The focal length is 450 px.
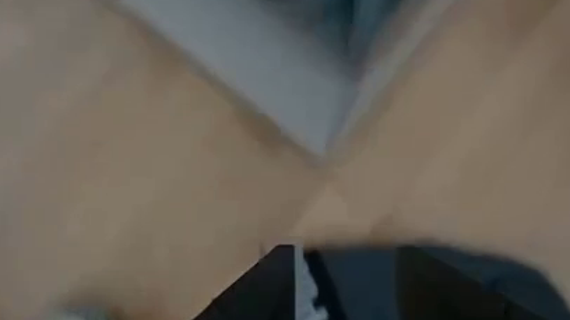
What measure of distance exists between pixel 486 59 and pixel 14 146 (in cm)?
33.8

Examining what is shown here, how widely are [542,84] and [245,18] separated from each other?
0.217m

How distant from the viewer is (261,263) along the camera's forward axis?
0.307 feet

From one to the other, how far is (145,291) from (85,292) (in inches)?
1.63

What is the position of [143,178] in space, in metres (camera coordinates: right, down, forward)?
(-0.098, 0.013, 0.318)

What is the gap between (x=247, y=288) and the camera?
80 mm

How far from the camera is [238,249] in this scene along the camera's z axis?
1.016 feet

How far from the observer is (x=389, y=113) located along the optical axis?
1.041ft

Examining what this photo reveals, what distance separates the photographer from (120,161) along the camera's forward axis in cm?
32.0

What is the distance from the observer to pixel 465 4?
0.326m

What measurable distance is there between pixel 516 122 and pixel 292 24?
0.173 m

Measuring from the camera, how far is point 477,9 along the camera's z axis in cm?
32.5

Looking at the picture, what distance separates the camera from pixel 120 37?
1.088 feet

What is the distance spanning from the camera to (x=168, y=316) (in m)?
0.306

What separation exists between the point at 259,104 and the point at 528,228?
207mm

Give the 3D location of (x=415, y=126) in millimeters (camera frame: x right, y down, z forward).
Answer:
(92, -23, 316)

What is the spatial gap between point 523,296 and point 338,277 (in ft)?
0.430

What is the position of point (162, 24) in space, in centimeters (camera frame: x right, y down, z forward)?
(-8.6, -9.6, 33.2)
